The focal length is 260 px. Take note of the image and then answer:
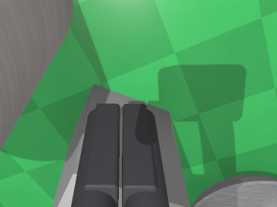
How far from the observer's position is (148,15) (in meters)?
0.141

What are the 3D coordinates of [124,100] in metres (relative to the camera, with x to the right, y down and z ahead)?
(-0.009, -0.002, 0.163)

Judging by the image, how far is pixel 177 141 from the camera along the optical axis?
19.2cm

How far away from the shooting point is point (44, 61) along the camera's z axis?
93 mm

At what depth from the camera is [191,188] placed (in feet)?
0.728

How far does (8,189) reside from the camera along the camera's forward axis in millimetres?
219

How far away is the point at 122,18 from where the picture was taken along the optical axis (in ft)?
0.462

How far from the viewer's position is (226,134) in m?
0.190

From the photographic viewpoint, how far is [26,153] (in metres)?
0.195

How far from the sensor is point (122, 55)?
0.153 meters
